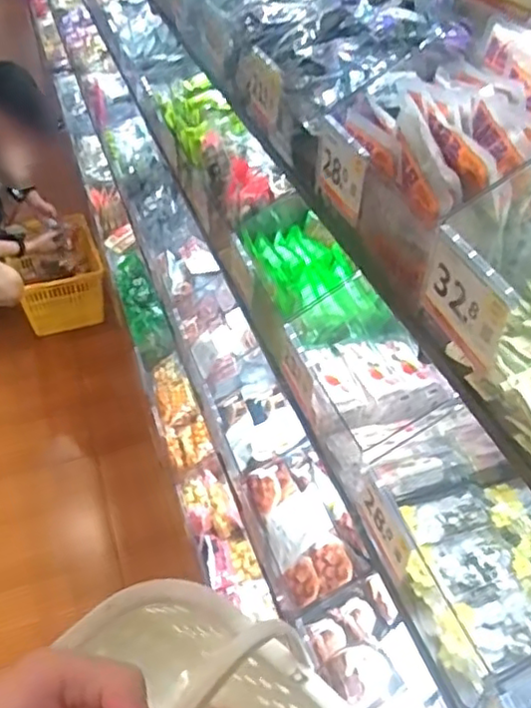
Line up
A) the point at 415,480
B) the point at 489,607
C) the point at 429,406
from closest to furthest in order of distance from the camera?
the point at 489,607 < the point at 415,480 < the point at 429,406

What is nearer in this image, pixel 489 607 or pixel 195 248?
pixel 489 607

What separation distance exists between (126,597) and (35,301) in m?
2.504

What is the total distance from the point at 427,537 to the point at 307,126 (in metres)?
0.450

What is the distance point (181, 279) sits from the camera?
4.612 feet

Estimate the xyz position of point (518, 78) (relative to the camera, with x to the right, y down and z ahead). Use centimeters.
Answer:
(22.5, -24.2, 61.1)

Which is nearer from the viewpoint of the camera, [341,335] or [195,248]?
[341,335]

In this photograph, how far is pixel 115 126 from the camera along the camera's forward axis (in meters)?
2.477

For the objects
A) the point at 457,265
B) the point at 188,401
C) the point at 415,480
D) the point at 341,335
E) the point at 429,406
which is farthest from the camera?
the point at 188,401

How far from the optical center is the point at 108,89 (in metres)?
2.606

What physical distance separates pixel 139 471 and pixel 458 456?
1564mm

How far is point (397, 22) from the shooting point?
790mm

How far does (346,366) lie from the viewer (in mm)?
788

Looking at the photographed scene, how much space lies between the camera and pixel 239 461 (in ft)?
3.272

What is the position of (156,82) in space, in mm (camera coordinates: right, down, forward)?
(-308, -761, 1946)

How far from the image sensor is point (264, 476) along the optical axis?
88.1 centimetres

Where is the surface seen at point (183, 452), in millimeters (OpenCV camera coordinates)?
(-168, 204, 1337)

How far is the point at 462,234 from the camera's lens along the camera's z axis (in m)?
0.518

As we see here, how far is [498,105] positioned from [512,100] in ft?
0.042

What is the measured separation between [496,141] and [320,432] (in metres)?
0.343

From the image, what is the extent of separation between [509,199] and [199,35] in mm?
1088

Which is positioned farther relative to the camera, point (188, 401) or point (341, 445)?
point (188, 401)

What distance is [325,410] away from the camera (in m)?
0.732
